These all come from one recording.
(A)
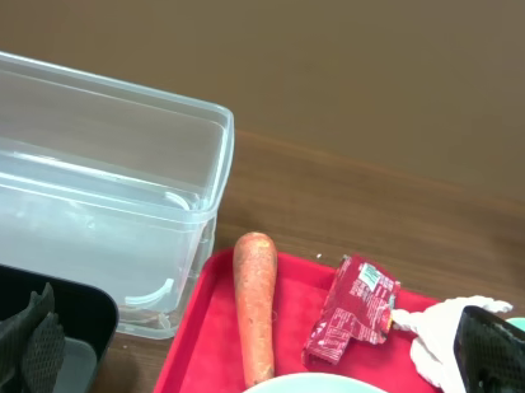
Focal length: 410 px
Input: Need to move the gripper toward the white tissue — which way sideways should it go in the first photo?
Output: Right.
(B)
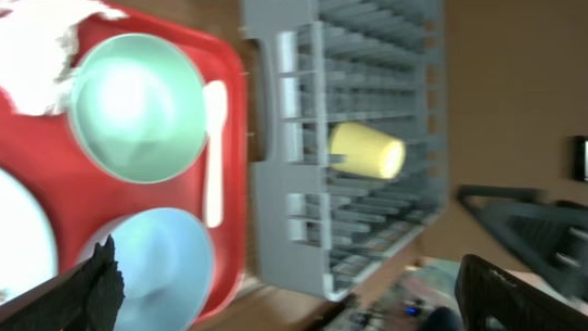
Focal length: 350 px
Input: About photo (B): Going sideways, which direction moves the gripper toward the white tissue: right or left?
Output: Left.
